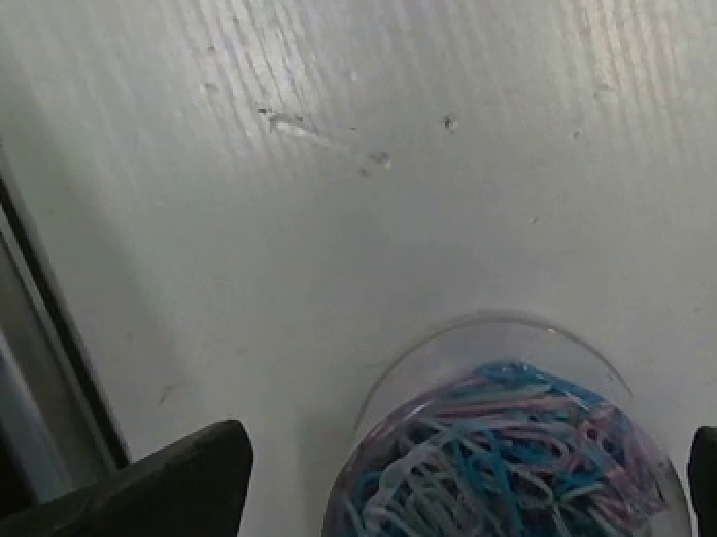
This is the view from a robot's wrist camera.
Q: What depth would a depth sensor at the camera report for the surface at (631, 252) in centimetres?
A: Along the camera's viewing axis, the surface at (631, 252) is 16.2 centimetres out.
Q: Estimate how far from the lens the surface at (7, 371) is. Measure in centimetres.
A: The surface at (7, 371) appears at a camera distance of 18.0 centimetres.
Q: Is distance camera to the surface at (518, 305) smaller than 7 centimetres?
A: no
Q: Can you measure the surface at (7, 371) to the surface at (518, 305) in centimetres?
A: distance from the surface at (7, 371) to the surface at (518, 305) is roughly 10.7 centimetres
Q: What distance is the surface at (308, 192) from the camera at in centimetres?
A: The camera depth at the surface at (308, 192) is 17.1 centimetres.
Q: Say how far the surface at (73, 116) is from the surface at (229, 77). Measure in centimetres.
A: Straight-line distance, the surface at (73, 116) to the surface at (229, 77): 3.3 centimetres.
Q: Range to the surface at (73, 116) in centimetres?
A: The depth of the surface at (73, 116) is 17.6 centimetres.
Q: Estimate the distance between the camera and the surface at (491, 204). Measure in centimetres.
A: The estimated depth of the surface at (491, 204) from the camera is 16.5 centimetres.
